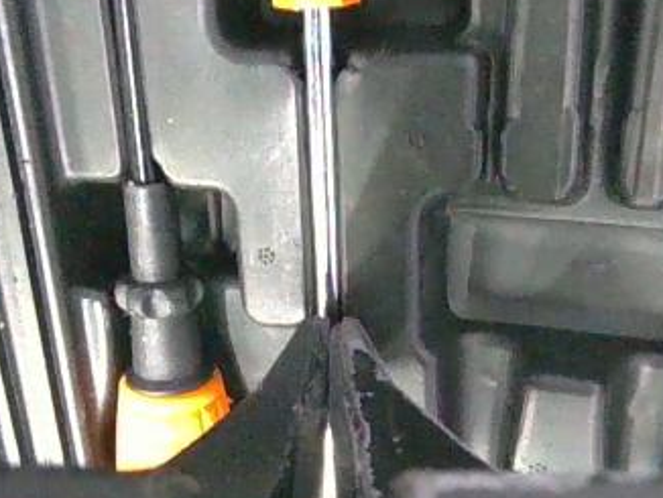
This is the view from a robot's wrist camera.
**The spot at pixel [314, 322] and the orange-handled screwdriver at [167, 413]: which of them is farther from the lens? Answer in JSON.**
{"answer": "orange-handled screwdriver at [167, 413]"}

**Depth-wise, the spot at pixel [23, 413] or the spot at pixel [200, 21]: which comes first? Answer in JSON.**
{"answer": "spot at pixel [200, 21]"}

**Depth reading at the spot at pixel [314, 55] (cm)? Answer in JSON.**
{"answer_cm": 12.7}

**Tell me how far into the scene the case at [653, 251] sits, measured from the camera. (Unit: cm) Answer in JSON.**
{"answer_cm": 13.3}

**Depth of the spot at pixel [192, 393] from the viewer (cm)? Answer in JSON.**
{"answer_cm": 16.1}

